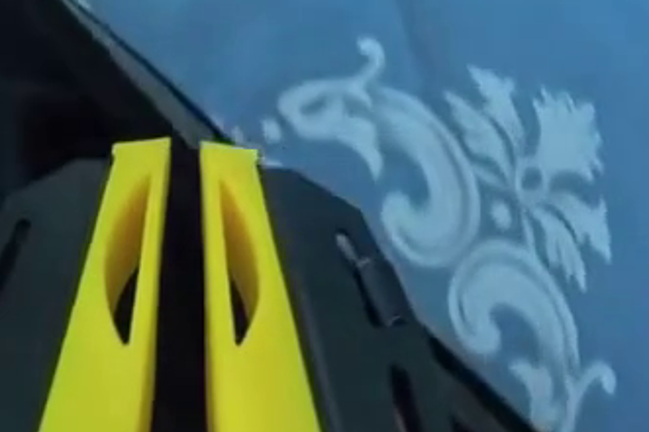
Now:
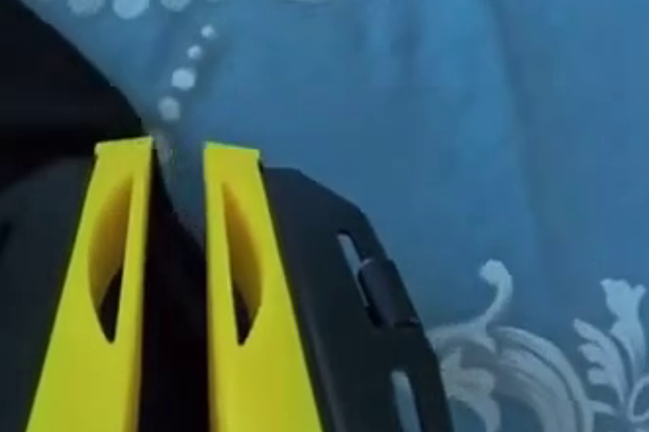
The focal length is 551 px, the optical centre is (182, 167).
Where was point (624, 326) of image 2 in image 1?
[497, 110]
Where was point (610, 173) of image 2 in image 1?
out of view
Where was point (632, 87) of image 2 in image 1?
out of view
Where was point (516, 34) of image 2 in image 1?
out of view
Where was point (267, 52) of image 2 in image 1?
out of view
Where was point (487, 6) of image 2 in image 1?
out of view
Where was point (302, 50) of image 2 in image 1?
out of view
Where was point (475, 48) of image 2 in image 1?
out of view
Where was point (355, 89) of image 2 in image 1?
out of view
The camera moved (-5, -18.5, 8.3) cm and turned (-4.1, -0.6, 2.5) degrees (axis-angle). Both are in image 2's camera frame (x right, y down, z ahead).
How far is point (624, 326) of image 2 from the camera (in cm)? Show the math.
In image 1: (497, 110)
Lens distortion: too large to triangulate
Depth by eye ≈ 28.4 cm
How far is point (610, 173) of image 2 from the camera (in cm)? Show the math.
In image 1: out of view, so can't triangulate
Depth by eye ≈ 30.3 cm
